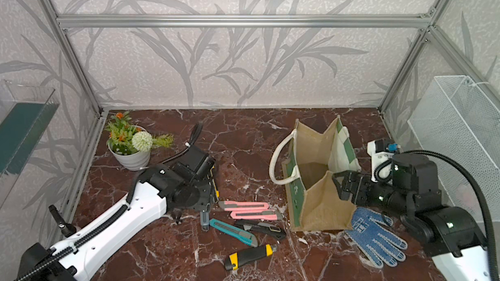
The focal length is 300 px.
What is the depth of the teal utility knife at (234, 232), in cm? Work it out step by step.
Opposite edges: (209, 221), (258, 243)
True size ≈ 16.0 cm
Size in pixels = √((258 − 209)² + (243 − 221)²) = 54 px
Distance from the camera = focal length × true size / size in pixels = 300 × 16.0 / 54 = 88.9 cm
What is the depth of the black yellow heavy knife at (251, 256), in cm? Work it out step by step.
Opposite edges: (226, 264), (276, 249)
True size ≈ 15.0 cm
Size in pixels = √((276 − 226)² + (264 − 249)²) = 52 px
Distance from the camera = focal length × true size / size in pixels = 300 × 15.0 / 52 = 86.5 cm
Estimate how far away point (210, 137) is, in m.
1.141
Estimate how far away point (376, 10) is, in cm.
96.3
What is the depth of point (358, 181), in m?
0.623
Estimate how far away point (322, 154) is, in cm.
90.7
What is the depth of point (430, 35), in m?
0.968
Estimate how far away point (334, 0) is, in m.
0.933
